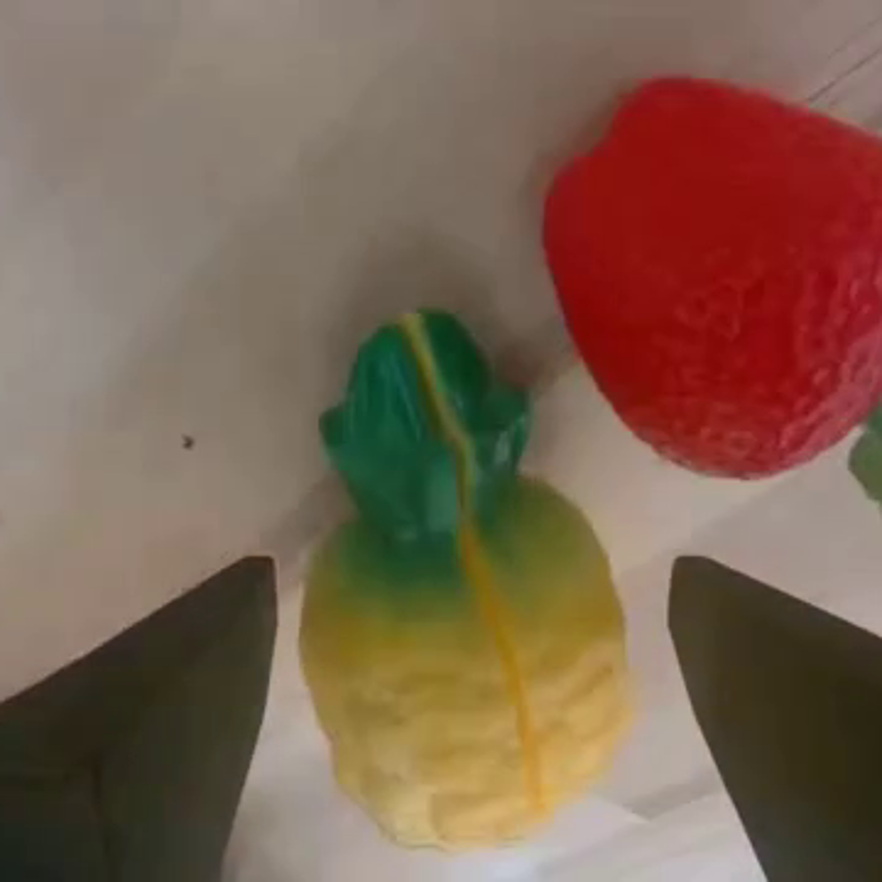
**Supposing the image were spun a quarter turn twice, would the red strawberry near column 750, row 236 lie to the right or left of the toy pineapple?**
left

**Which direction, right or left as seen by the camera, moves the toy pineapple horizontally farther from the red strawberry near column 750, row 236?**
left

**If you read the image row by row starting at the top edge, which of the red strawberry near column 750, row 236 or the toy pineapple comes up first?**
the red strawberry

